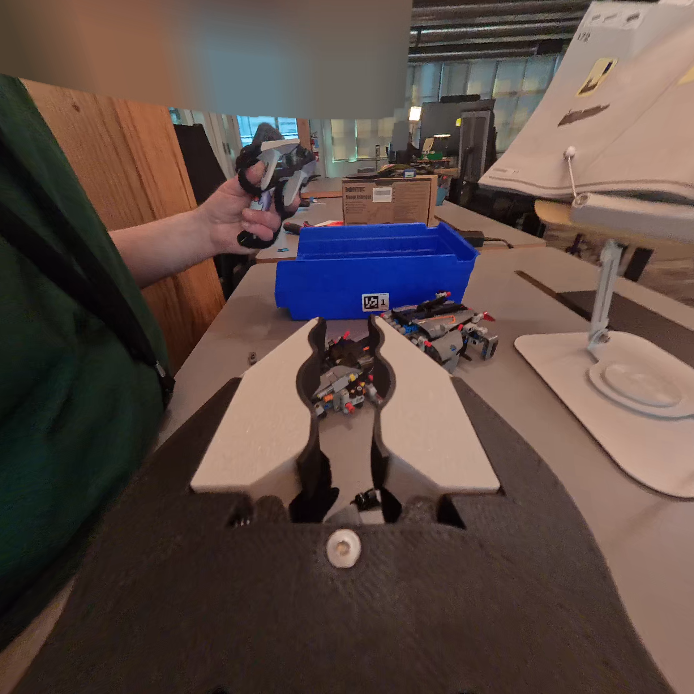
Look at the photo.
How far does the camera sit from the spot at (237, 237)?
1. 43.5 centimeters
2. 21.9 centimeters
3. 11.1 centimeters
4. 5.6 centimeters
1

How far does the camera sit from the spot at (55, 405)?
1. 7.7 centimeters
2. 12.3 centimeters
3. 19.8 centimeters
3

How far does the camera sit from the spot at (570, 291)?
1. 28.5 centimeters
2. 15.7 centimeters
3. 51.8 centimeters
3

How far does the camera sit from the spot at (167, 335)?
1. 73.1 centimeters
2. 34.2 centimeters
1

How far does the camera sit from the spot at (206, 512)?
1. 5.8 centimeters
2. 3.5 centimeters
1

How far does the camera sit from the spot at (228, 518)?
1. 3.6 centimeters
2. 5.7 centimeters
2

